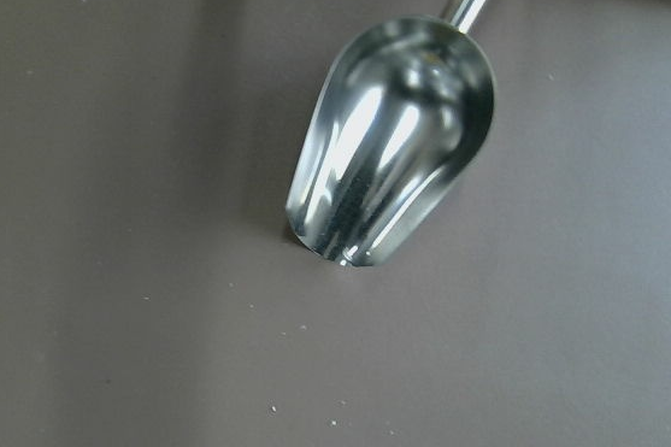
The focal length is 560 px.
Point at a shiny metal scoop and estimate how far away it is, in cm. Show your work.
Pixel: (401, 119)
Opposite edges: (347, 264), (438, 20)
Span in pixels = √((438 − 347)² + (264 − 20)²) = 260 px
True span ≈ 15.4 cm
Distance = focal length × true span / span in pixels = 560 × 15.4 / 260 = 33.2 cm
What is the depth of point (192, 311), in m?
0.357
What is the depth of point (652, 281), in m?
0.367
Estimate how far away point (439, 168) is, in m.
0.349
